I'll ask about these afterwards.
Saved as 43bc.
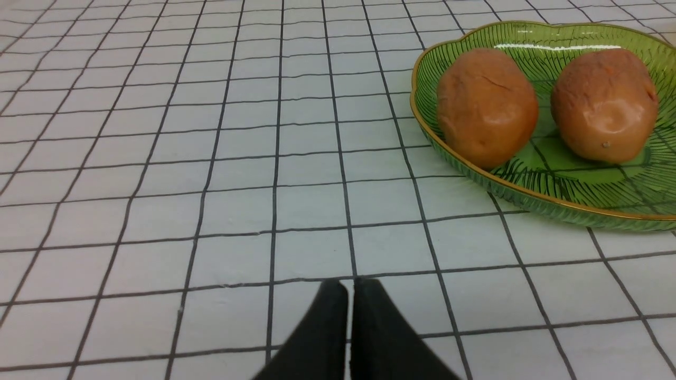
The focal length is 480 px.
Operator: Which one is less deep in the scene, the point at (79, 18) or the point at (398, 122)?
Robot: the point at (398, 122)
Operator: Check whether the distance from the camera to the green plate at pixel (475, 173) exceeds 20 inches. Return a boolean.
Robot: false
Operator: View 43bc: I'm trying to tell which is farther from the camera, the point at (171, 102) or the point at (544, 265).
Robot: the point at (171, 102)
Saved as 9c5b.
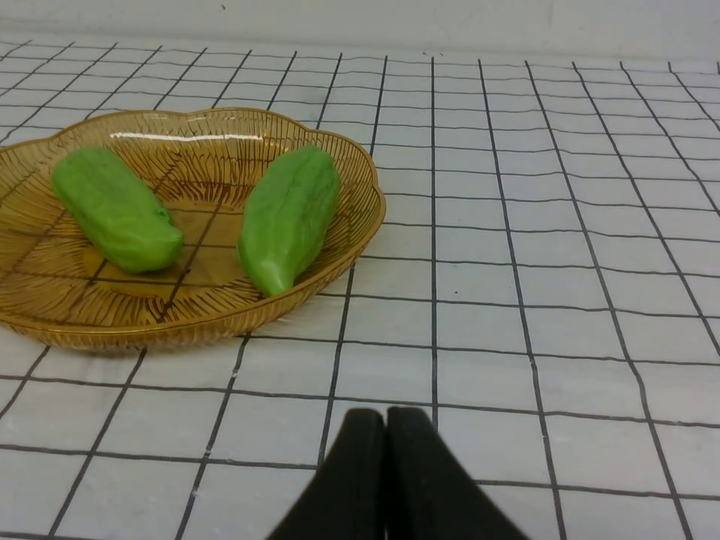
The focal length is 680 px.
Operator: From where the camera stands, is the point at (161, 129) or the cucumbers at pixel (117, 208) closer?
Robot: the cucumbers at pixel (117, 208)
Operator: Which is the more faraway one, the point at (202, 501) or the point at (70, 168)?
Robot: the point at (70, 168)
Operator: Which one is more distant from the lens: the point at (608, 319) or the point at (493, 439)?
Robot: the point at (608, 319)
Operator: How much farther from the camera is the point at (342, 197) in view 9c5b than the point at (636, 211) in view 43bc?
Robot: 5.0 inches
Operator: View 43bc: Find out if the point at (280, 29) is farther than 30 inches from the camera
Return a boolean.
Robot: false
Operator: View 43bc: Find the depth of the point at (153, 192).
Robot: 13.1 inches
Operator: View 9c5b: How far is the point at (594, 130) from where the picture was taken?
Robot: 22.6 inches
